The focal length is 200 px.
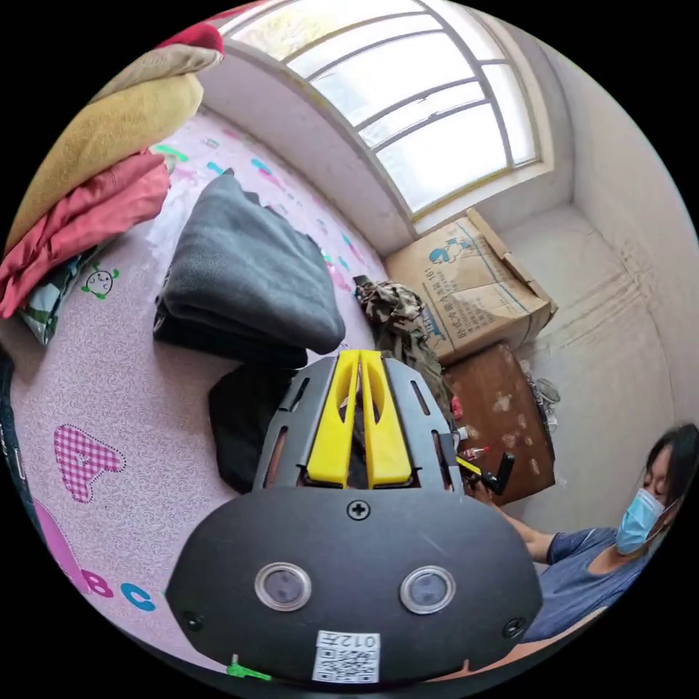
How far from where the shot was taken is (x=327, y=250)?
92.5 centimetres

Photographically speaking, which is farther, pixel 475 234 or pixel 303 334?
pixel 475 234

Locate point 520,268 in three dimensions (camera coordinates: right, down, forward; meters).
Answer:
(1.322, -0.691, 1.207)

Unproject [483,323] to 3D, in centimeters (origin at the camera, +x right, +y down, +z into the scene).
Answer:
(90.8, -22.5, 126.3)

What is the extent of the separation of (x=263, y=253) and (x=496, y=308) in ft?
5.011

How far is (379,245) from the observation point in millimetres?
1958

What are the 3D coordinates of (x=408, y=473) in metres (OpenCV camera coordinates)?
(0.019, 0.040, 0.062)

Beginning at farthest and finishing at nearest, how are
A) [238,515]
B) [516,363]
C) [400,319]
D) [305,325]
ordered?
1. [516,363]
2. [400,319]
3. [305,325]
4. [238,515]

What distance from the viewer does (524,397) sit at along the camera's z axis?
1089 millimetres

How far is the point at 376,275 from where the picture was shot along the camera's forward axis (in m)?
1.510

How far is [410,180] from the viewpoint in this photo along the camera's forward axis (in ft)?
4.945

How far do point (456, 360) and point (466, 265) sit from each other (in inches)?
31.83

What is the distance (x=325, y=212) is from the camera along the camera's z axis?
1.205m

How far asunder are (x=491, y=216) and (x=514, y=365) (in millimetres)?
1734

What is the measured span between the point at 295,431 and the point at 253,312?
21.8 centimetres

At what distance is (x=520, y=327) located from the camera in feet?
3.956

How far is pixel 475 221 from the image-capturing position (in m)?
1.487

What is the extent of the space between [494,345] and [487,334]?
14.4cm

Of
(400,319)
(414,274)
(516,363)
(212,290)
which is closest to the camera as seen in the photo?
(212,290)

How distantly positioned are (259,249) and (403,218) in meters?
1.935

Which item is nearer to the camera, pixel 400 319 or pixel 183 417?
pixel 183 417

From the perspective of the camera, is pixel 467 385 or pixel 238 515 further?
pixel 467 385

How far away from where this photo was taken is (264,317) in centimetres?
25.7
